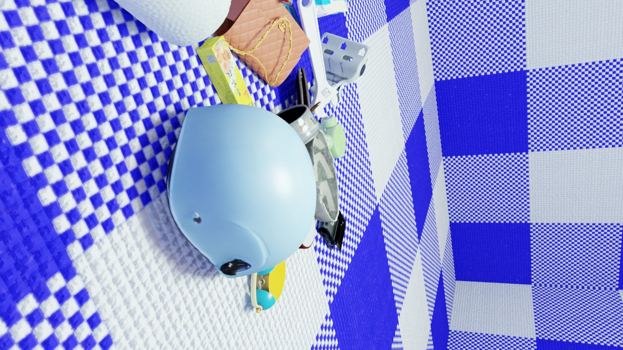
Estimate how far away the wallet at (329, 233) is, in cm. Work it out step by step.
Edges: (339, 211), (339, 250)
Actual size ≈ 9.3 cm
Apparent size = 250 - 211 = 39 px
Focal length ≈ 450 px
Distance = focal length · actual size / apparent size = 450 · 9.3 / 39 = 107.3 cm
